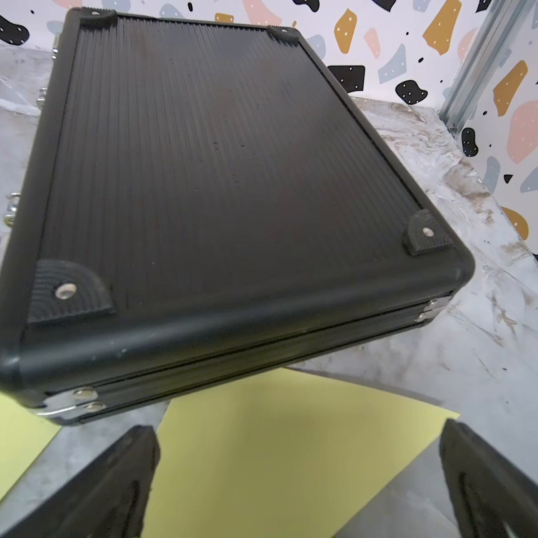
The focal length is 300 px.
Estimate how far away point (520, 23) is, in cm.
35.8
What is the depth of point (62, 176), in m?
0.136
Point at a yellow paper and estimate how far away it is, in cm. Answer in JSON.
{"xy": [284, 447], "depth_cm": 14.0}
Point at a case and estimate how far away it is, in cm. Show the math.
Position in the image: (230, 238)
Endpoints: (16, 210), (469, 254)
Span in pixels = sqrt((469 - 16)**2 + (254 - 210)**2) = 455 px
Real span ~ 20.5 cm
Depth = focal length * real span / span in pixels = 300 * 20.5 / 455 = 13.5 cm
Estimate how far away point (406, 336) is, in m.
0.193
